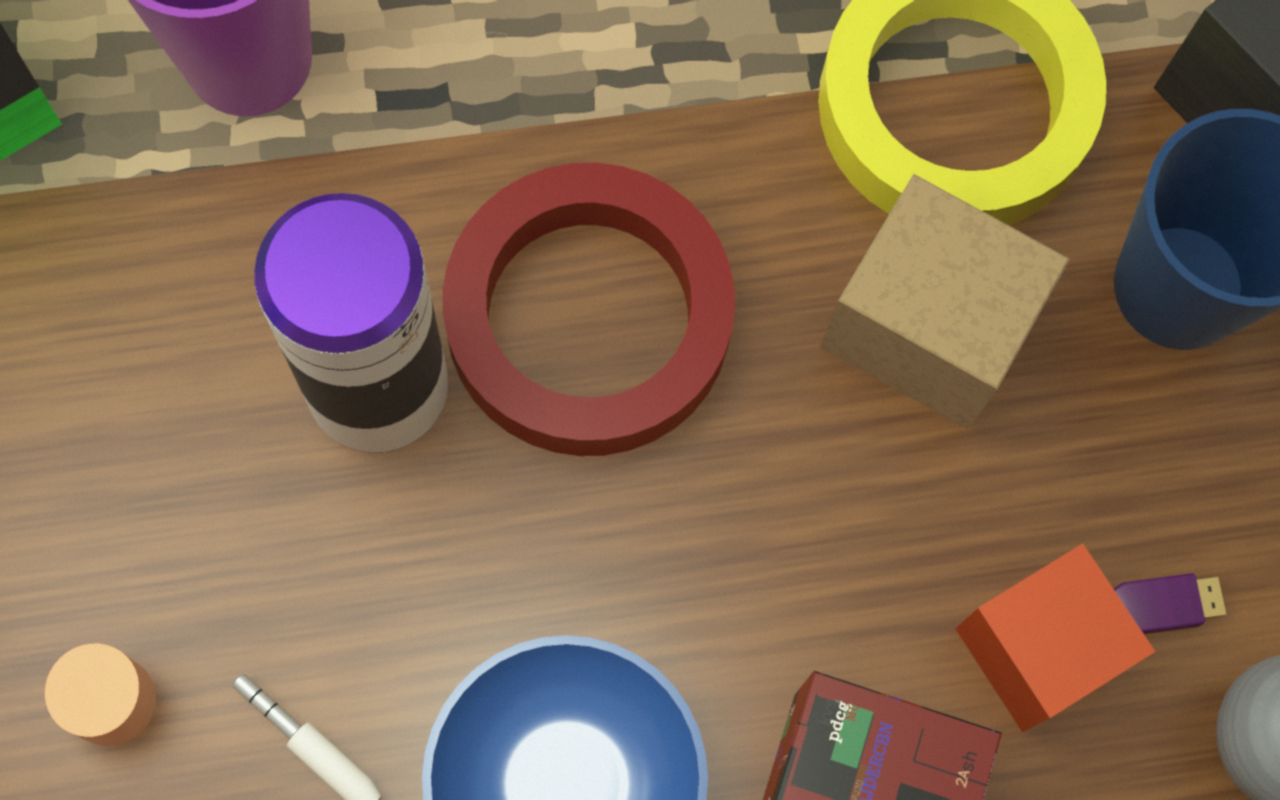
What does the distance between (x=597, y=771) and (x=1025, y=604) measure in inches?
6.38

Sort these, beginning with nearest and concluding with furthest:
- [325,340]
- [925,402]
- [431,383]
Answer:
[325,340] → [431,383] → [925,402]

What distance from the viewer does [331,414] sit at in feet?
2.300

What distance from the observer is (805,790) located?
65.7cm

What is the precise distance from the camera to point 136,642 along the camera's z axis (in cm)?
72.6

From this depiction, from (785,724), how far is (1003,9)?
11.49 inches

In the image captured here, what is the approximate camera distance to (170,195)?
2.538 ft

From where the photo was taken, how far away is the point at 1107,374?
0.765m

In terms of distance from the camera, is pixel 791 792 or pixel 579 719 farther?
pixel 579 719

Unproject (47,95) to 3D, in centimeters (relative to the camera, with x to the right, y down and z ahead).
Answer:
(-23.1, -11.9, 78.4)

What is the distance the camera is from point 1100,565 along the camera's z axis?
74.5 cm

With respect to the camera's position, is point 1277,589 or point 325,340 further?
point 1277,589

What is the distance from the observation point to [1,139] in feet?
2.498

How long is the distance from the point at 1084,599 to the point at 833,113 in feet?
0.681

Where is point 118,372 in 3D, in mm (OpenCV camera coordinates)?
(-196, -10, 754)

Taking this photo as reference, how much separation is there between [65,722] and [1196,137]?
1.455ft

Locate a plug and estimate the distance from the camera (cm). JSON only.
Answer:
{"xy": [311, 746], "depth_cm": 70.7}

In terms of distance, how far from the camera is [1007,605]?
69.5 cm
